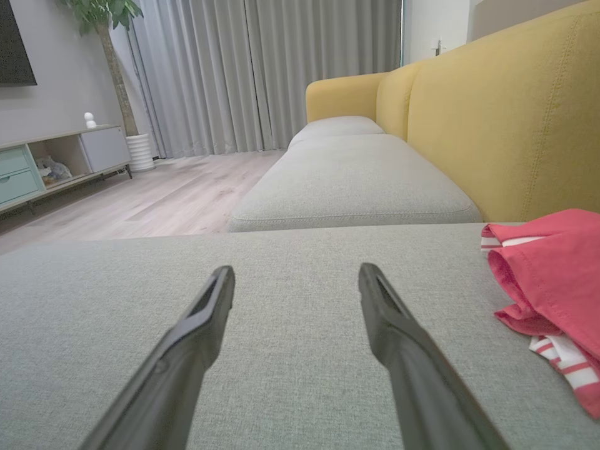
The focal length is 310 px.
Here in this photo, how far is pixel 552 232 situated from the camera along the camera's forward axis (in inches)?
10.99

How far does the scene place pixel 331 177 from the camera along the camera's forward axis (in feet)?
2.56

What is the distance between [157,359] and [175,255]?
374 millimetres

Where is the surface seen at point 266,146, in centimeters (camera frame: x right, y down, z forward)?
(-39.8, -92.0, 371.2)

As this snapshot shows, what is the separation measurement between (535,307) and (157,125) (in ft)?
13.80

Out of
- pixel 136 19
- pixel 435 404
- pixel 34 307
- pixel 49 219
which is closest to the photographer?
pixel 435 404

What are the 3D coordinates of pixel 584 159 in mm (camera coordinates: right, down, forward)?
(456, -106, 499)

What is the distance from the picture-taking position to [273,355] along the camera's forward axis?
0.757 ft

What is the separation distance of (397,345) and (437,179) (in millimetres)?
742

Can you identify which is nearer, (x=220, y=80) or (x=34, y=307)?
(x=34, y=307)

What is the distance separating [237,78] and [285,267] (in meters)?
3.61

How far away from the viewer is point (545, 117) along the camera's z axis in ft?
1.66

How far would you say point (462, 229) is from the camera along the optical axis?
0.43 meters

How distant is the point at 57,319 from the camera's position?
0.975 feet

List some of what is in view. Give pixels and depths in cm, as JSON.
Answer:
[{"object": "garment", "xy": [598, 293], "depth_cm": 21.2}]

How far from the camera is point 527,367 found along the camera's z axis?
20.5 cm

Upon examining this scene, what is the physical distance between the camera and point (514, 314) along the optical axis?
23.4 cm

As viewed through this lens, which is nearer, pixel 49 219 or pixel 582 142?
pixel 582 142
